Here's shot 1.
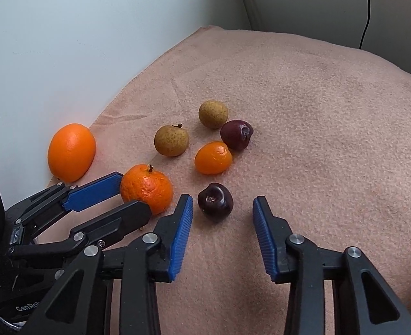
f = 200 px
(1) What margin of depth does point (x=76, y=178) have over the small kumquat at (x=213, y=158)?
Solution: Approximately 7.4 cm.
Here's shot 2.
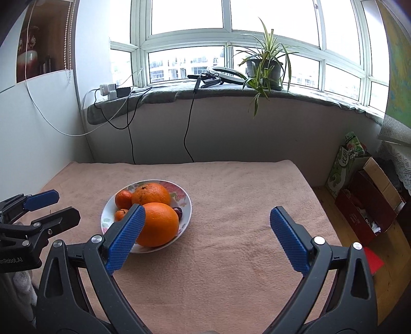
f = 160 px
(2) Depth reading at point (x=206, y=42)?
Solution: Approximately 95.6 cm.
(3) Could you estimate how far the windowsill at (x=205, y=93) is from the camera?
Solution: Approximately 48.0 cm.
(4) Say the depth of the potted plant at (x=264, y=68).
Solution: Approximately 36.3 cm.
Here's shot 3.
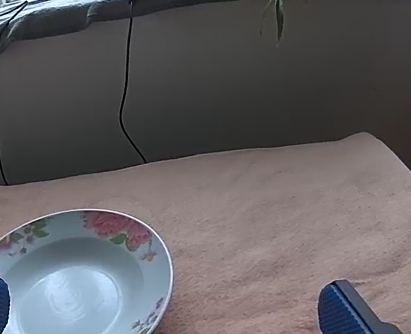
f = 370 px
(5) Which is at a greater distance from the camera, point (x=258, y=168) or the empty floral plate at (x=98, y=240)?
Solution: Point (x=258, y=168).
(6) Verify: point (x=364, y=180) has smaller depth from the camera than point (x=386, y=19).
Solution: Yep.
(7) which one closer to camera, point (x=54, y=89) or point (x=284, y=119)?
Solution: Point (x=54, y=89).
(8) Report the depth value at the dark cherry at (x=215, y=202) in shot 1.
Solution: Approximately 12.4 cm.
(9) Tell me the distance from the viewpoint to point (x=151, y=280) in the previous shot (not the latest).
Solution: Approximately 17.1 cm.
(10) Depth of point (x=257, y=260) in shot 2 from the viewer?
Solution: Approximately 19.5 cm.
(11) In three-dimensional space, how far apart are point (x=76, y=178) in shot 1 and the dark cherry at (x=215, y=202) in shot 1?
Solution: Approximately 19.4 cm.
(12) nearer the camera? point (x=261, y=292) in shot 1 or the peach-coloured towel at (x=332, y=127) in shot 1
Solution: Point (x=261, y=292) in shot 1.
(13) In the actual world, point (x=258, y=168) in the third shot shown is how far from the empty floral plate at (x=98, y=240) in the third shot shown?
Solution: Approximately 19.9 cm.
